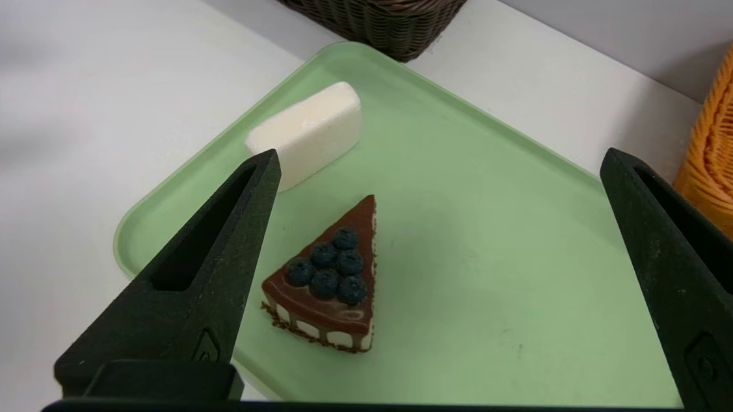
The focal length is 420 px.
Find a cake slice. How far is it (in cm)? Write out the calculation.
Location: (319, 287)
Edge pixels: (277, 270), (374, 274)
Size in pixels = √((374 − 277)² + (274 − 270)²) = 97 px
Real size ≈ 5.7 cm
Distance from the camera = focal length × real size / size in pixels = 420 × 5.7 / 97 = 24.7 cm
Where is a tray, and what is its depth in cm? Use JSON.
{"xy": [513, 325], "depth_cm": 28.8}
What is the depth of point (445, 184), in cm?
34.0
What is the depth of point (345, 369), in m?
0.265
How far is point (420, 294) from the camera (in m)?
0.293
